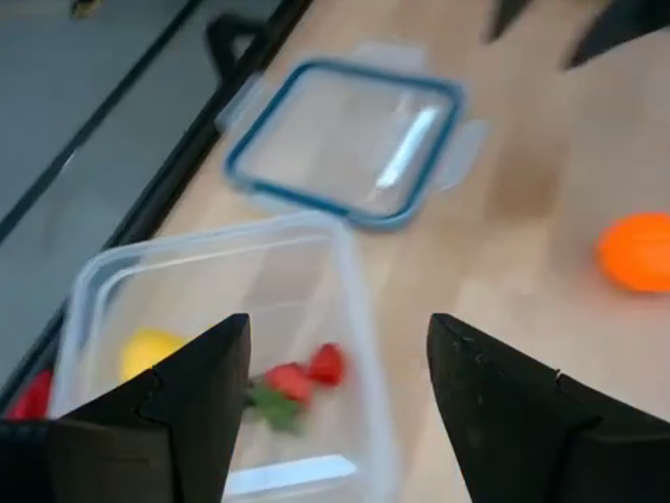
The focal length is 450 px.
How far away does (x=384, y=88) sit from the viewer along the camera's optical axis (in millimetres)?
419

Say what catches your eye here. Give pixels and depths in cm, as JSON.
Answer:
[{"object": "table", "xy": [507, 294], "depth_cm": 30.6}]

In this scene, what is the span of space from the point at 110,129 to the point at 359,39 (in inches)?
63.41

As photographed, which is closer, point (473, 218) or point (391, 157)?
point (473, 218)

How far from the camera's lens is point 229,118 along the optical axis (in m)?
0.411

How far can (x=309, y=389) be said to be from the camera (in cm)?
26.2

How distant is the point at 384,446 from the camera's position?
0.648 ft

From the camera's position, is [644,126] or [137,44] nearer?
[644,126]

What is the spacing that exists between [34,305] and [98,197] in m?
0.433

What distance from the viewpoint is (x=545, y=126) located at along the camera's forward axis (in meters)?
0.385

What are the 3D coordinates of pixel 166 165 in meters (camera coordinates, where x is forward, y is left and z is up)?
(0.375, 0.143, 0.073)

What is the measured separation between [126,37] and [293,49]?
2.055 meters

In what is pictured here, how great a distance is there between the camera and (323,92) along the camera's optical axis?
42.7 centimetres

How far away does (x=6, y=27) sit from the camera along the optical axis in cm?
231.4

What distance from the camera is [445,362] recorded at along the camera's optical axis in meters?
0.096

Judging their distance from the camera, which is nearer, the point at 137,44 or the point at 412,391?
the point at 412,391

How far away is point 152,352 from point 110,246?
118 millimetres

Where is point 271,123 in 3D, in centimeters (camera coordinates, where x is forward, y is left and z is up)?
(41.2, 5.9, 11.7)
